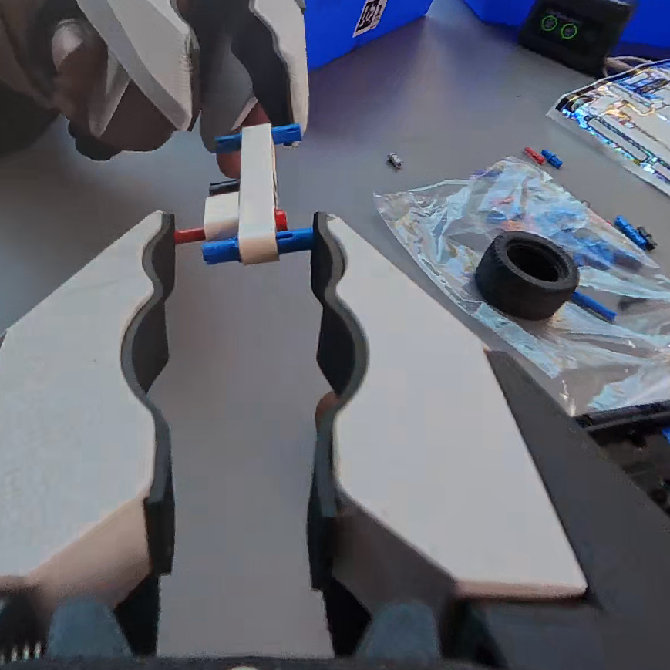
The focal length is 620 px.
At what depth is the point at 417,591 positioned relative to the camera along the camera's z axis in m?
0.071

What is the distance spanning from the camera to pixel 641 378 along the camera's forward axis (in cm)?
29.6

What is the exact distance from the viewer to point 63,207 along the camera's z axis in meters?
0.274

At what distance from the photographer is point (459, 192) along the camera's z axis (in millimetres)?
355

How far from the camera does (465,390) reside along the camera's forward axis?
0.296ft

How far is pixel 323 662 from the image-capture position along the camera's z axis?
56 millimetres

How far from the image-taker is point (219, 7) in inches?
8.03

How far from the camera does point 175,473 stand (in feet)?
0.691

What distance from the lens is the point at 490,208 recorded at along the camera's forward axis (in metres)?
0.354
